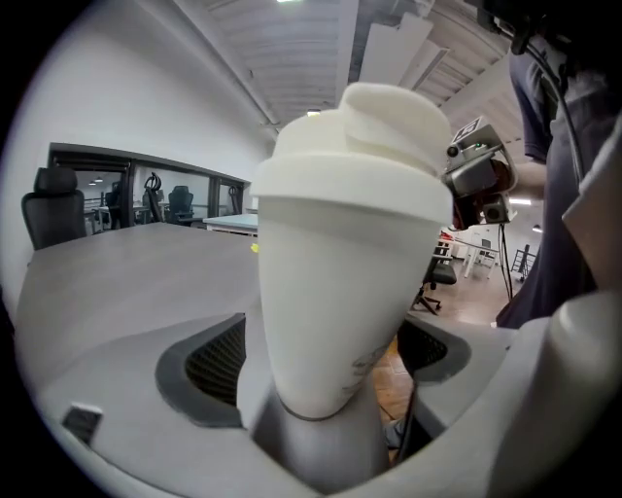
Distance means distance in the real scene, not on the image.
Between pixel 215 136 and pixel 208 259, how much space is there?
8.372ft

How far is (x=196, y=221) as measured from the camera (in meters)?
1.080

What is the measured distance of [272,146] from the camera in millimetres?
3494

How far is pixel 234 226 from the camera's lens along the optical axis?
95.4cm

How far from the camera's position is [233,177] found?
2420 millimetres

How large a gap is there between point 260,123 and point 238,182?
4.733ft

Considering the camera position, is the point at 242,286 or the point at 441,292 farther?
the point at 441,292

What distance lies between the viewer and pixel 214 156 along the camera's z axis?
1.779 m

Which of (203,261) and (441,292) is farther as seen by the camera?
(441,292)

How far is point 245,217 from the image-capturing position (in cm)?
130.8

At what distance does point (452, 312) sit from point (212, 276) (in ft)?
7.146

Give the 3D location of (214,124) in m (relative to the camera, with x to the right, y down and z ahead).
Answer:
(-1.670, -1.798, 1.539)

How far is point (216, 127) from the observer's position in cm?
161.0

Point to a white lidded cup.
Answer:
(345, 244)

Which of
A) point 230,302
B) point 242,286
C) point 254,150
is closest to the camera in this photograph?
point 230,302

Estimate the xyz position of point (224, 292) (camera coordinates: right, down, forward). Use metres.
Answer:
(-0.177, 0.089, 0.225)

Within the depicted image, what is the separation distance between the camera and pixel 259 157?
3188 mm

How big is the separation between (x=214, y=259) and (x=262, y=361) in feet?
1.061
